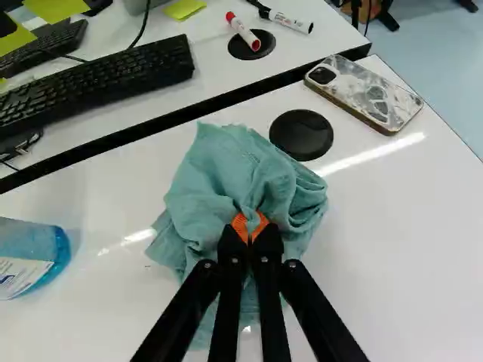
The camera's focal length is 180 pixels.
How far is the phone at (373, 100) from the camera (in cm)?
26.2
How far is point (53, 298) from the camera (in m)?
0.20
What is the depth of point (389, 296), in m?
0.18
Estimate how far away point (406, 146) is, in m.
0.23
